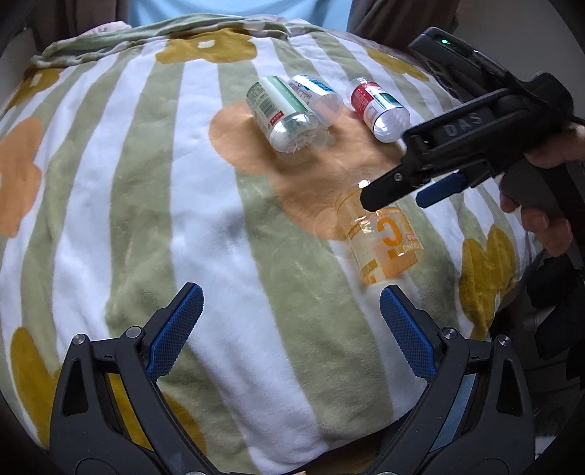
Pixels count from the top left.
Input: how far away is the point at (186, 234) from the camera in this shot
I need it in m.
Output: 0.173 m
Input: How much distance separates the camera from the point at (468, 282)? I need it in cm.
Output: 21.4 cm
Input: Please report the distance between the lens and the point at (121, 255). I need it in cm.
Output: 15.4 cm
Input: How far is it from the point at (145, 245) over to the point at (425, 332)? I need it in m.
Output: 0.200 m
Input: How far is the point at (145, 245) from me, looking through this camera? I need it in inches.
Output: 6.4 in
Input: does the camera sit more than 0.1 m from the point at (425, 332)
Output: no
